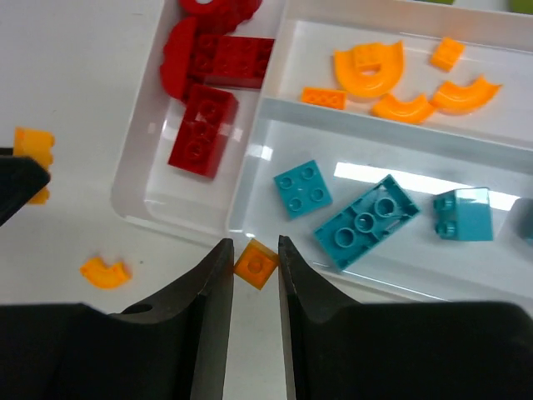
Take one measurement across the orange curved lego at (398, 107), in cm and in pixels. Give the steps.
Physical size ≈ 4.2 cm
Endpoints: (372, 107), (435, 109)
Size in pixels = √((435 - 372)² + (109 - 107)²) = 63 px
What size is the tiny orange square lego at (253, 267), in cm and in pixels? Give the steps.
Physical size ≈ 1.6 cm
Endpoints: (245, 280), (267, 247)
Size in pixels = √((267 - 245)² + (280 - 247)²) = 40 px
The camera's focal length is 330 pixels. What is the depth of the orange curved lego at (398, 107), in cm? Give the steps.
Distance = focal length · physical size / size in pixels = 330 · 4.2 / 63 = 22.0 cm
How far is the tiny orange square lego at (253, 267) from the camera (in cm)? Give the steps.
Distance = focal length · physical size / size in pixels = 330 · 1.6 / 40 = 13.2 cm
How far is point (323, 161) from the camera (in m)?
0.241
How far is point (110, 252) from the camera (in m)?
0.273
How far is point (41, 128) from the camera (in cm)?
29.6
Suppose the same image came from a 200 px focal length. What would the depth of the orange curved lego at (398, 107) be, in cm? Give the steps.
Distance = focal length · physical size / size in pixels = 200 · 4.2 / 63 = 13.3 cm
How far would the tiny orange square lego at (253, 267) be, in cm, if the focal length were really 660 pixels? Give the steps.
Distance = focal length · physical size / size in pixels = 660 · 1.6 / 40 = 26.4 cm
